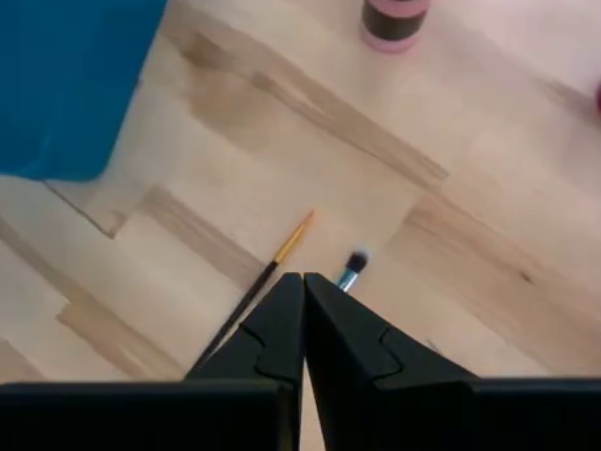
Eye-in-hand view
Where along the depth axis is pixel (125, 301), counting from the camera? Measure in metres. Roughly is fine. Somewhere near 0.24 metres.
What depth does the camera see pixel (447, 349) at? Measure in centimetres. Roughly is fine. 23 centimetres, roughly.
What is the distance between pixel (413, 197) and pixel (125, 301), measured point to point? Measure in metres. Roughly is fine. Around 0.17 metres.
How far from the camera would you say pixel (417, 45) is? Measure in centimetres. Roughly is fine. Pixel (417, 45) sits about 25 centimetres away.
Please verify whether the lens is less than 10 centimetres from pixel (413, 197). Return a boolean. false
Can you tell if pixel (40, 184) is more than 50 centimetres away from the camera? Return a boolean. false
